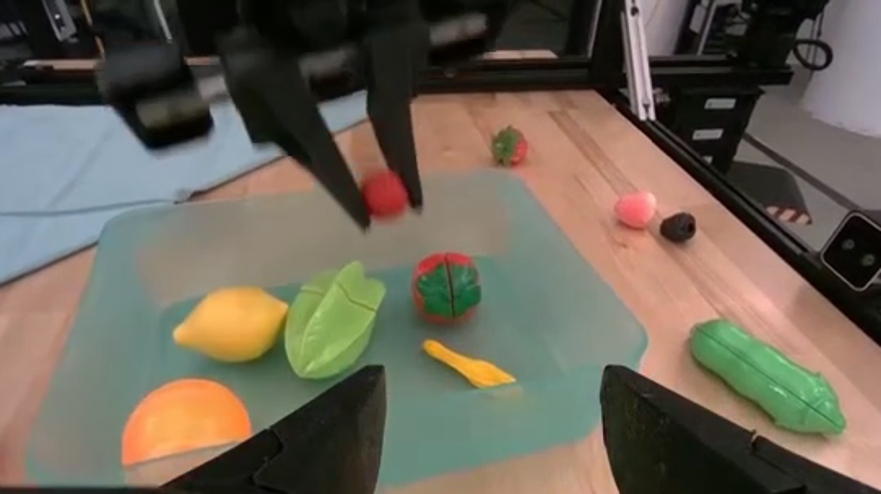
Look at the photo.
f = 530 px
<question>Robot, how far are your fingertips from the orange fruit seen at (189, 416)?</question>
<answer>16.2 cm</answer>
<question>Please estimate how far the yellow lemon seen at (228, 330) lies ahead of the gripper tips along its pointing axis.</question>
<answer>16.5 cm</answer>
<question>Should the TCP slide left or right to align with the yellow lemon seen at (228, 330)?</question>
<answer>left</answer>
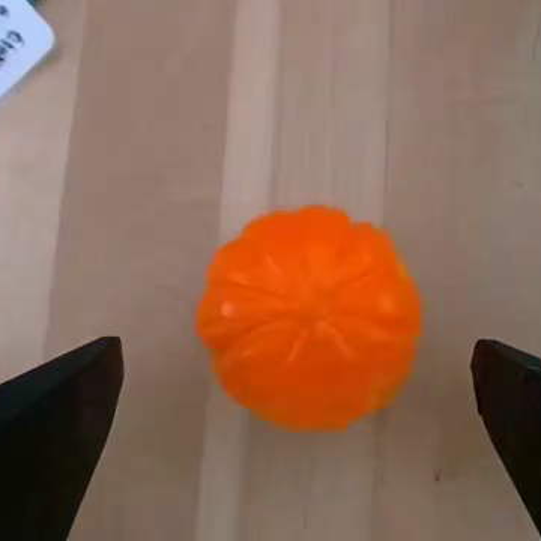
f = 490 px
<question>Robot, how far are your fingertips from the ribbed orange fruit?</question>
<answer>1.8 cm</answer>
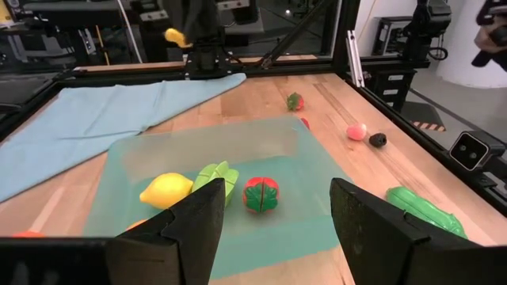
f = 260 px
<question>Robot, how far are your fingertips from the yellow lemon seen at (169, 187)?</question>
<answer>22.1 cm</answer>
